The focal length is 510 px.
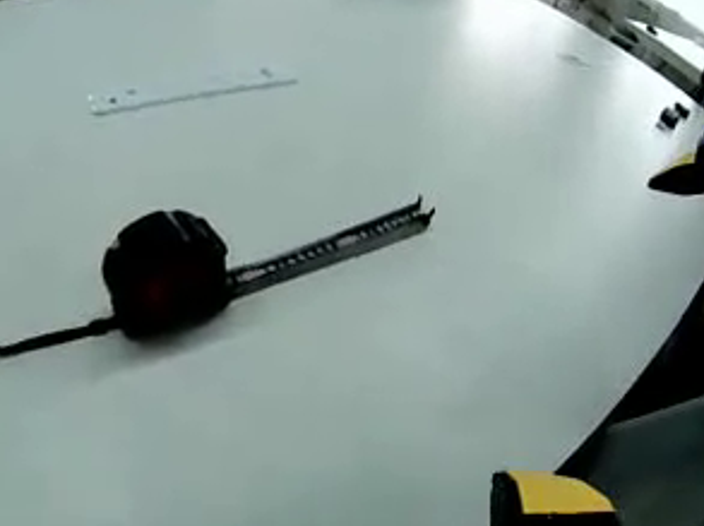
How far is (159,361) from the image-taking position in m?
0.331

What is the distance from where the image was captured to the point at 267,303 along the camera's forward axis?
392 millimetres

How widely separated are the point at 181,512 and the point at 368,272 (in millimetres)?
251

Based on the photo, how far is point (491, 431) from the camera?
360mm

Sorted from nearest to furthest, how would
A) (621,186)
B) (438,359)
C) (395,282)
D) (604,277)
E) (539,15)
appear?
1. (438,359)
2. (395,282)
3. (604,277)
4. (621,186)
5. (539,15)

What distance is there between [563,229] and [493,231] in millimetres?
112

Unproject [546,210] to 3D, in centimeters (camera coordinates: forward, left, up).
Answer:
(59.2, -24.1, 5.9)

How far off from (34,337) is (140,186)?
191 mm

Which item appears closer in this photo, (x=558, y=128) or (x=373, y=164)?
(x=373, y=164)

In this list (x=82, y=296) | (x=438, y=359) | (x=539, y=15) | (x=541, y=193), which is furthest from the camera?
(x=539, y=15)

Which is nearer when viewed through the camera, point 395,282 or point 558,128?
point 395,282

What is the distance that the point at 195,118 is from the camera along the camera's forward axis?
1.817 ft

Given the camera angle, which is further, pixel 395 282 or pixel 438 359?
pixel 395 282

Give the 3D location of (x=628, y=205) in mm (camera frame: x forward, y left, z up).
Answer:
(670, -413, 74)

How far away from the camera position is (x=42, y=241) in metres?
0.373

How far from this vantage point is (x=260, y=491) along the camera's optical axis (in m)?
0.288

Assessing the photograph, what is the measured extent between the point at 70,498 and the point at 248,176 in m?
0.346

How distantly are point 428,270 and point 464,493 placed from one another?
8.11 inches

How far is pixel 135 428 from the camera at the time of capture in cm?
29.2

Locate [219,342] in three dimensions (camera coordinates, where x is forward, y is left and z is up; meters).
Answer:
(0.356, 0.094, -0.058)

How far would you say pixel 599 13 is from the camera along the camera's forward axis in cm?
396.9

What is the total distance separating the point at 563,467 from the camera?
357mm

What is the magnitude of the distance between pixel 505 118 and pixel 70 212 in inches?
24.75
